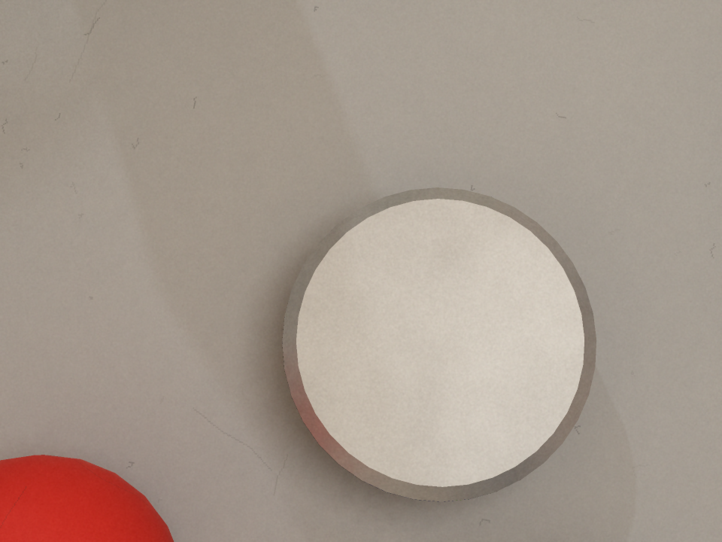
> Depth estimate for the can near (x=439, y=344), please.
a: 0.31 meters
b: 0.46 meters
a
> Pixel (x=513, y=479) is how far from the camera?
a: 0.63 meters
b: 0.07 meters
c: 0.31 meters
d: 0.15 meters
c
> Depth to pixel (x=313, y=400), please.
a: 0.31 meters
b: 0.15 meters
a
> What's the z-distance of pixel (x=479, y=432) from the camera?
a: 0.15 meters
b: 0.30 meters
b
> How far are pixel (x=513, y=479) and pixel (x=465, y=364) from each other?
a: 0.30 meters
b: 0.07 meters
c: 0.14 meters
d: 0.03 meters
d
